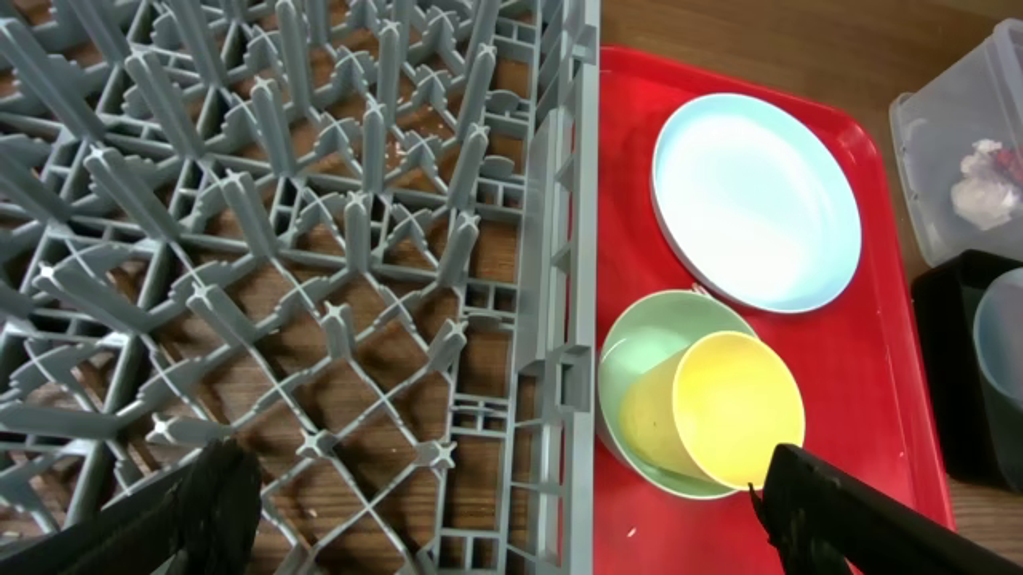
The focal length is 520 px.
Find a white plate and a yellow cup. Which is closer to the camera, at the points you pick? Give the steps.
White plate: pixel (755, 205), depth: about 41.1 cm
Yellow cup: pixel (712, 408), depth: about 30.9 cm
Compare the depths: 30.9 < 41.1
Closer to the camera: yellow cup
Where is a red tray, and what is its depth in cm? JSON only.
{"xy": [843, 344], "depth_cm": 39.5}
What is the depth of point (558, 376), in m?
0.25
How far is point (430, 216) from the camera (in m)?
0.32
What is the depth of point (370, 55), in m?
0.36
